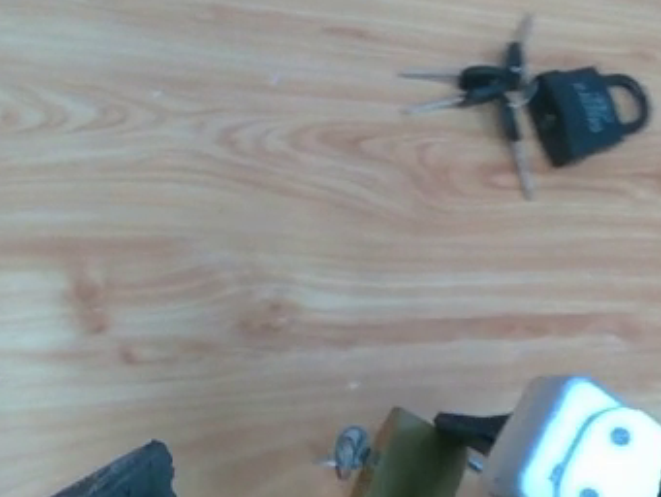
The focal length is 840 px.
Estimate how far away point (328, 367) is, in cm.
44.9
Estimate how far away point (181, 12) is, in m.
0.448
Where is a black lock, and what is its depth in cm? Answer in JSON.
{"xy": [578, 123], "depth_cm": 50.7}
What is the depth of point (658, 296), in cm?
54.4
